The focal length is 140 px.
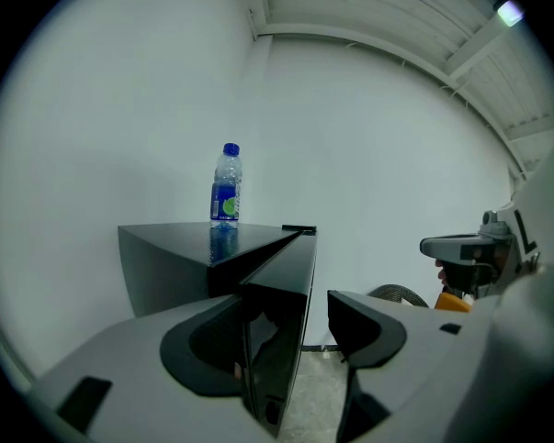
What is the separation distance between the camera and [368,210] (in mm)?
736

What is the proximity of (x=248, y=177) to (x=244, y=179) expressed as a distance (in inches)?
1.01

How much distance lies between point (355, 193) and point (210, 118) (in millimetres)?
864

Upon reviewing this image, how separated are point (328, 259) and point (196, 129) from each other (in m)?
0.937

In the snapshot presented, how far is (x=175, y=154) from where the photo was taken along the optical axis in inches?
15.73

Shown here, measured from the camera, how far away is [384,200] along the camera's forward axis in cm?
71.7

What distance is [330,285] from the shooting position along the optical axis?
787mm

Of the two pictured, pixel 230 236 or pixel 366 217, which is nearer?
pixel 230 236

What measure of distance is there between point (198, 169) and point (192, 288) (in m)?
0.577

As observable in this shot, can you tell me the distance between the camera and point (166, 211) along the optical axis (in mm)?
396

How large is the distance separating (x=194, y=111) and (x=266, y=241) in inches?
24.36

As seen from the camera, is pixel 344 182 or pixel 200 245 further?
pixel 344 182

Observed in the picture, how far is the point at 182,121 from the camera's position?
15.19 inches

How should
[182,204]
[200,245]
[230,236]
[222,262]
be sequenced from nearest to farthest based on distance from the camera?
[222,262], [200,245], [230,236], [182,204]

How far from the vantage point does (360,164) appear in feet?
2.378

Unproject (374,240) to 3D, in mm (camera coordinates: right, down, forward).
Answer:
(598, 119, 739)

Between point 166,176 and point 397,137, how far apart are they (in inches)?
50.82

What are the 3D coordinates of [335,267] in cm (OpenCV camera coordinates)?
(35.6, 28.1, 77.9)

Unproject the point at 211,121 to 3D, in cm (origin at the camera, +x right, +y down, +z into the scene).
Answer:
(-31.6, -48.0, 54.9)

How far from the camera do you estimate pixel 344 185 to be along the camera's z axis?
0.747 m

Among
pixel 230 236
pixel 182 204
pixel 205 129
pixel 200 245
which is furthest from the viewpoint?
pixel 205 129

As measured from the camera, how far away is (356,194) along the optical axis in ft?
2.430

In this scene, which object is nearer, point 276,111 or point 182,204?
point 182,204
